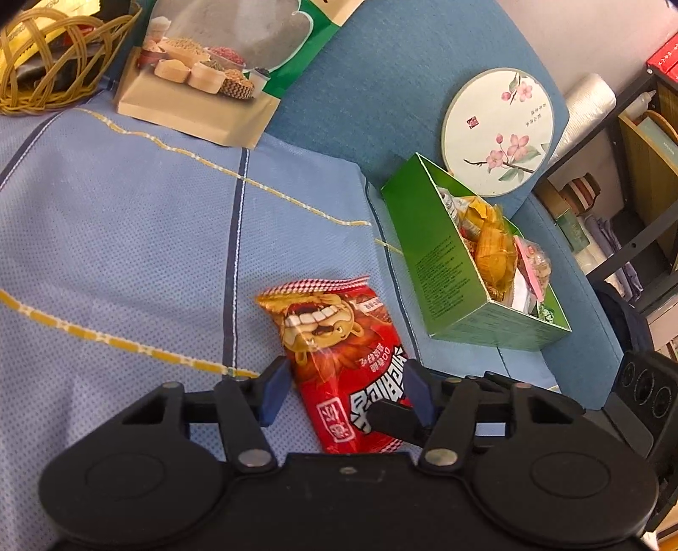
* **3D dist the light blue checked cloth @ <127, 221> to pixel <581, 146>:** 0.773 m
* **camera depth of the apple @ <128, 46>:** not in frame
